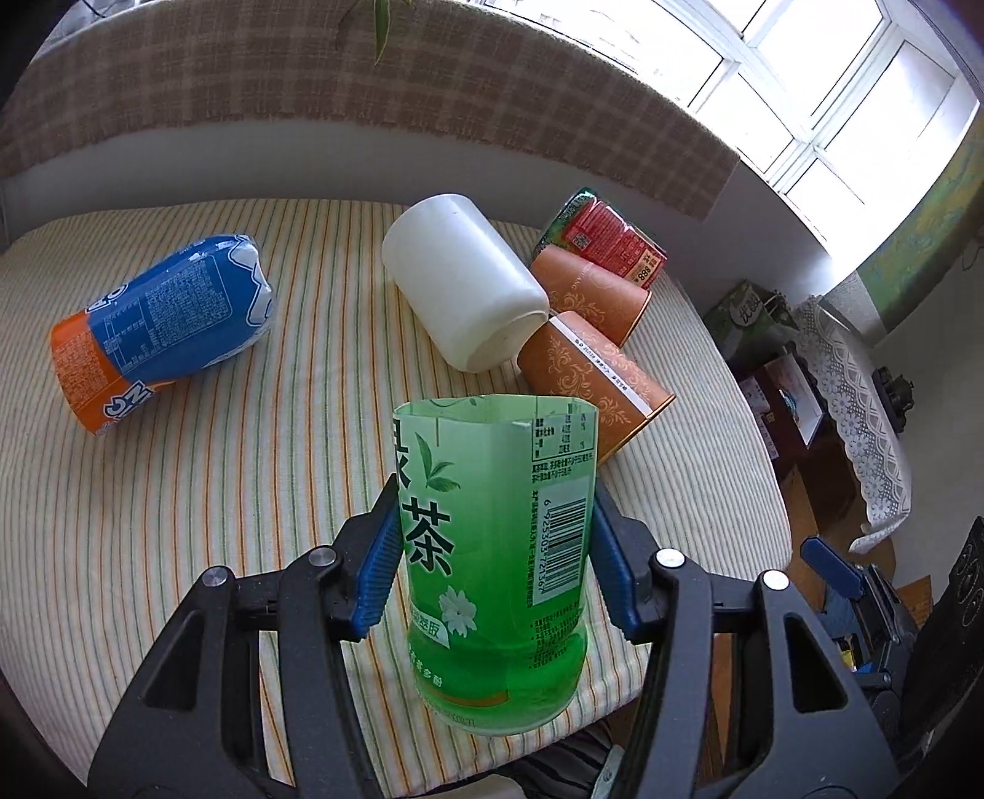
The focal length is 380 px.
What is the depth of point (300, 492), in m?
0.16
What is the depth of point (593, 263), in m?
0.29
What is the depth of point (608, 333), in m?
0.25
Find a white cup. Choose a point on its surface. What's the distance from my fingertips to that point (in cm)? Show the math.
Where the fingertips would meet: at (492, 488), depth ≈ 13.1 cm
White cup: at (473, 295), depth ≈ 19.2 cm
Forward = object depth − fingertip depth = 19.2 − 13.1 = 6.1 cm
Right of the fingertips ≈ -1.0 cm
Down from the fingertips ≈ -8.3 cm
Distance = √(forward² + right² + down²) = √(6.1² + (-1.0)² + (-8.3)²) = 10.3 cm
